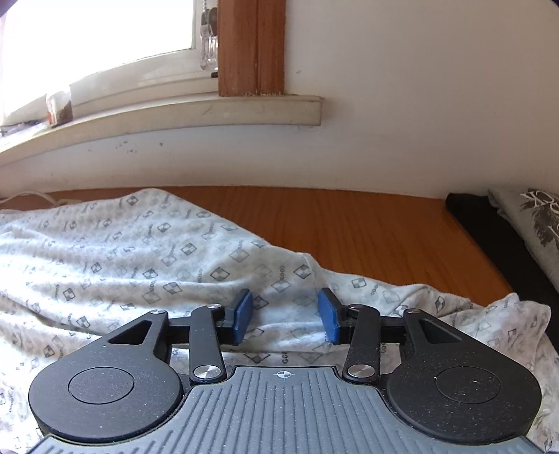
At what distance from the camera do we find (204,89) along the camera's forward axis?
0.34 meters

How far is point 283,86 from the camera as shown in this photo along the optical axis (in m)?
0.25

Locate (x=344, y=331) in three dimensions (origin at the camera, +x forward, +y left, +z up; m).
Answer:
(0.092, -0.022, -0.036)

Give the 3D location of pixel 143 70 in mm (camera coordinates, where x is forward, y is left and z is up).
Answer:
(315, 228, 264)

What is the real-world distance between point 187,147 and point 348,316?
282 mm

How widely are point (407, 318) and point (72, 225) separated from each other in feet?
0.96

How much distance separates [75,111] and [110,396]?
1.752ft

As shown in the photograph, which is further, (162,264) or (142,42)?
(142,42)

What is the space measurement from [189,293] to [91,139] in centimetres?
26.5

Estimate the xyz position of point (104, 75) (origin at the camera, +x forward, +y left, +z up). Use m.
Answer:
(0.310, 0.312, 0.274)

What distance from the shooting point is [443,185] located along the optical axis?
307mm

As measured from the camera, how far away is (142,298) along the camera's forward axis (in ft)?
0.44

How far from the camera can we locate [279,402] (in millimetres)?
48

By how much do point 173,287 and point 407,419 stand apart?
0.14 meters

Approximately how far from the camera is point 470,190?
307mm

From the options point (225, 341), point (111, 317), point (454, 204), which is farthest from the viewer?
point (454, 204)

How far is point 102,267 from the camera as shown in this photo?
0.17 metres

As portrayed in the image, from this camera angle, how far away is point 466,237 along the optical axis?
24.6cm

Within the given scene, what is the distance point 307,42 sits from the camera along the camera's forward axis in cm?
22.1

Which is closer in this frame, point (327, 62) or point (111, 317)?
point (111, 317)

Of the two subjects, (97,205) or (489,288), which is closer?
(489,288)

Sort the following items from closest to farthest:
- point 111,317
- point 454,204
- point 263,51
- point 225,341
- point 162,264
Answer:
point 225,341 → point 111,317 → point 162,264 → point 263,51 → point 454,204

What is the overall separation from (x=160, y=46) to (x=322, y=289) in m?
0.45
